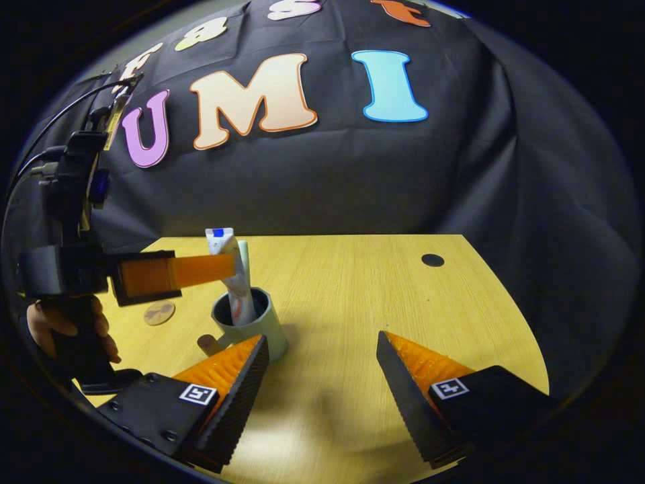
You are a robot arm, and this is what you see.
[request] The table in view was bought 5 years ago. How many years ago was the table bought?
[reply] The table was bought 5 years ago.
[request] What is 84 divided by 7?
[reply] It is 12
[request] Hey, which is nearer the camera, the yellow wooden table located at (362, 296) or the pale green cup located at (258, 329)?
[reply] pale green cup
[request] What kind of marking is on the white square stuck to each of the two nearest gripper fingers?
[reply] A black-and-white square marker pattern
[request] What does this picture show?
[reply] A gripper with two orange-lined fingers faces a wooden table with a cup holding a tube, while a hand holds another gripper at the left and colourful letters hang on a dark cloth behind.
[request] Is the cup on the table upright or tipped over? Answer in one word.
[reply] Upright
[request] Is it more than 900 millimetres from the camera to the point at (200, 242)?
[reply] No
